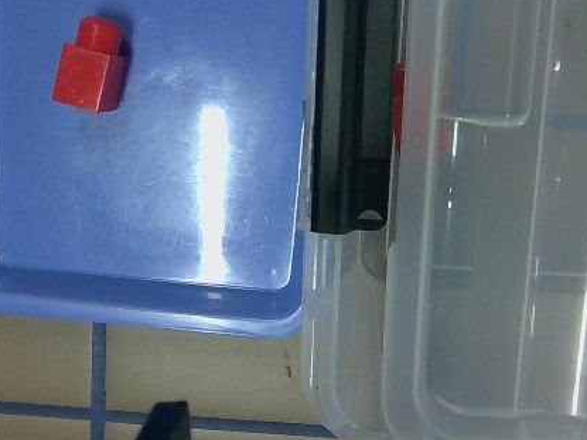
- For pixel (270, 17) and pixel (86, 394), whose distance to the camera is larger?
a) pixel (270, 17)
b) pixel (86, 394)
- b)
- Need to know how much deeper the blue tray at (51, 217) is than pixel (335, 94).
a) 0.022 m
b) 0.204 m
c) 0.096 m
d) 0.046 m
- b)
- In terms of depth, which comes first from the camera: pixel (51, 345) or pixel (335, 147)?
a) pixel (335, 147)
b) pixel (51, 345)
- a)
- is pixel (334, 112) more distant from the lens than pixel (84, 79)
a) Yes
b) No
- b)
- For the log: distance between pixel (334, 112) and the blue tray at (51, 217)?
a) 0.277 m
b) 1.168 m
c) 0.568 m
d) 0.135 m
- a)
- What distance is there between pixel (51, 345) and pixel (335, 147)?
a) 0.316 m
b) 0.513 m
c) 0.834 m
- a)
